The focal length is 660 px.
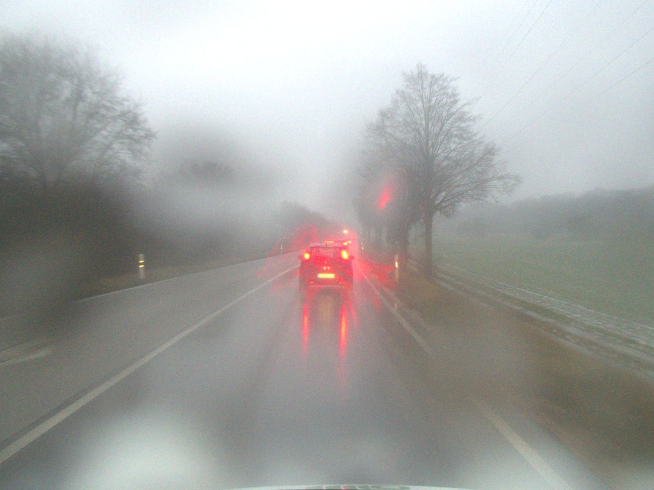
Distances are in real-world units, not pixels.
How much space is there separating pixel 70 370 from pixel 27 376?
0.45 meters

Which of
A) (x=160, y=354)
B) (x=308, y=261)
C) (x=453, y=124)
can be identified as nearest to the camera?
(x=160, y=354)

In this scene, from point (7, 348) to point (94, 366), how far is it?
7.04 feet

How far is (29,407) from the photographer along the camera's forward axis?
6.12 metres

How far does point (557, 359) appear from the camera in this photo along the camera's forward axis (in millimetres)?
8187

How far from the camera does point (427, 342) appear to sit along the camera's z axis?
999 cm

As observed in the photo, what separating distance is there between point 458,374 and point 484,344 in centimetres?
241

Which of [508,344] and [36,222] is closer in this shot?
[508,344]

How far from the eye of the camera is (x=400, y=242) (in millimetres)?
23931

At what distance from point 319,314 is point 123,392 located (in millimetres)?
12432

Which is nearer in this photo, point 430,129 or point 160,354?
point 160,354

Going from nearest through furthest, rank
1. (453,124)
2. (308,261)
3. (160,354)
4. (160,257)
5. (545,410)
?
(545,410)
(160,354)
(308,261)
(160,257)
(453,124)

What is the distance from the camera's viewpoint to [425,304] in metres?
16.2

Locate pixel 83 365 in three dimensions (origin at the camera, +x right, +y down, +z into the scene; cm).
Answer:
(-290, 137, 785)

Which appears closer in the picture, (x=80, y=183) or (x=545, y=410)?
(x=545, y=410)

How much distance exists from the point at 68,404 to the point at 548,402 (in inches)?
181

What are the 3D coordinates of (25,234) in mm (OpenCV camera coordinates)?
(-11031, -377, 24122)

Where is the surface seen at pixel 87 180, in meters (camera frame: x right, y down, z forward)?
(-10.60, -2.72, 29.12)

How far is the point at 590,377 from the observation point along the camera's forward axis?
7213 millimetres

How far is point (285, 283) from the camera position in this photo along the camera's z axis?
19.1 metres

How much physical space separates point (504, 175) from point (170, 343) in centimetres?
3476

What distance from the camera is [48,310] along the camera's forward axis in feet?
45.7

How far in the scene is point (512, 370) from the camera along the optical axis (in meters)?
8.35
